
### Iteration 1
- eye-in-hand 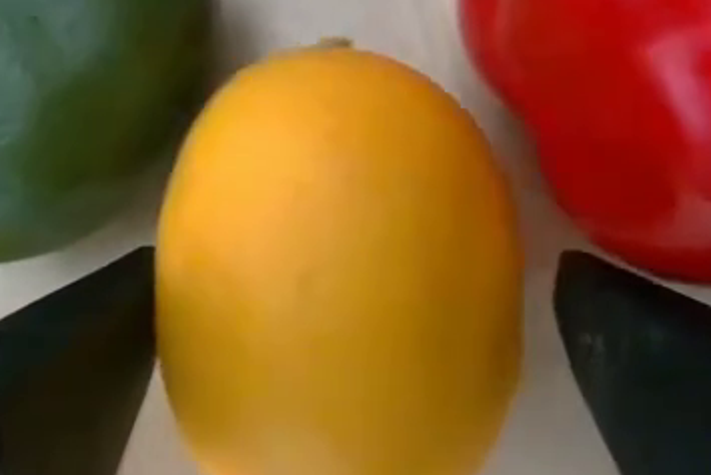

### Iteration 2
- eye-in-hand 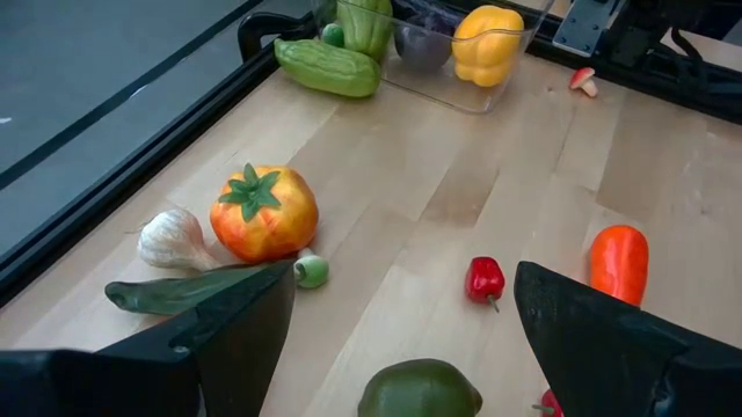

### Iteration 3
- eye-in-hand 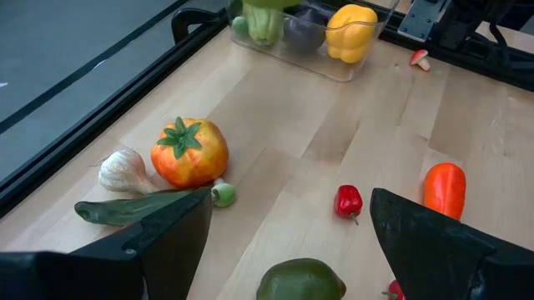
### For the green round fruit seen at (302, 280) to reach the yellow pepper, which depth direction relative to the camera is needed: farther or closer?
farther

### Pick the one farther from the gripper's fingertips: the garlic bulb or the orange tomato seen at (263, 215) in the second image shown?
garlic bulb

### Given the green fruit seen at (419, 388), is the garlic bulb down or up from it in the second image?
up

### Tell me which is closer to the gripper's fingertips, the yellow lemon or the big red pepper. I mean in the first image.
yellow lemon

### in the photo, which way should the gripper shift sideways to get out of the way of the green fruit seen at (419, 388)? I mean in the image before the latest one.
left

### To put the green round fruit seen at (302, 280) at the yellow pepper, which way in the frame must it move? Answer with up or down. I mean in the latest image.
up

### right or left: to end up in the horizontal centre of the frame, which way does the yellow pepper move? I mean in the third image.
left

